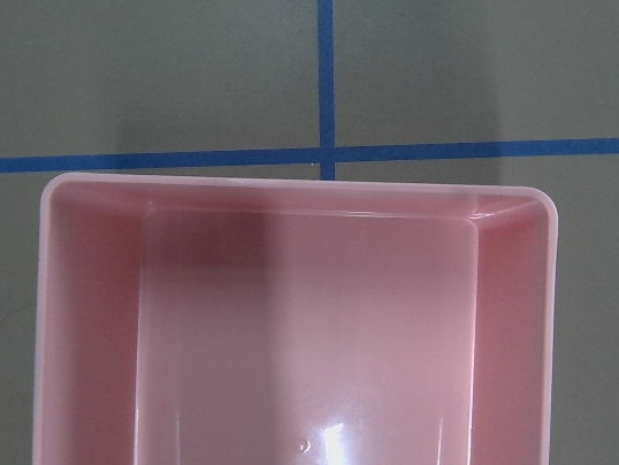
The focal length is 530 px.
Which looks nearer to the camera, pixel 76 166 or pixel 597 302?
pixel 597 302

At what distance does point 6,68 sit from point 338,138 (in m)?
0.233

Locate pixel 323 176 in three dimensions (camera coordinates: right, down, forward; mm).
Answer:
(10, -37, 354)

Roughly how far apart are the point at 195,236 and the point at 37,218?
111mm

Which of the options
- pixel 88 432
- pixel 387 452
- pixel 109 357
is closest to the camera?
pixel 88 432

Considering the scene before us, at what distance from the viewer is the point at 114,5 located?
1.196 feet

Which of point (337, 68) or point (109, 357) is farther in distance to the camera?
point (337, 68)

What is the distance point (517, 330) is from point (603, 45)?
20.1cm

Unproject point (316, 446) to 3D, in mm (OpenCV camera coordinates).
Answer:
(5, 141, 350)

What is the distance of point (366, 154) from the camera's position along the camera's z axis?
352 mm

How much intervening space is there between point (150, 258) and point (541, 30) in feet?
0.977

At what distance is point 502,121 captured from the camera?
1.134ft

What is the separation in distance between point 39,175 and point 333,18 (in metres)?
0.225

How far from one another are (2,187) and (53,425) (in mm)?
181

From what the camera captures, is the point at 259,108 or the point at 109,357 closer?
the point at 109,357

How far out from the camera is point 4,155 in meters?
0.370

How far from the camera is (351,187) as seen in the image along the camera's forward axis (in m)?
0.249

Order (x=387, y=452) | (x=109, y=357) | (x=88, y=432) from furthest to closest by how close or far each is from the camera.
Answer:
(x=387, y=452)
(x=109, y=357)
(x=88, y=432)

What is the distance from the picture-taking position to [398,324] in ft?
1.138

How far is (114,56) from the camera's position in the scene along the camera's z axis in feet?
1.196

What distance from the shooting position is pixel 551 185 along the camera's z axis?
1.126 ft

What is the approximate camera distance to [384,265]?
0.347 meters

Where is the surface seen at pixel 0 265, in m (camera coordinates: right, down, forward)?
(-0.212, 0.023, 0.370)
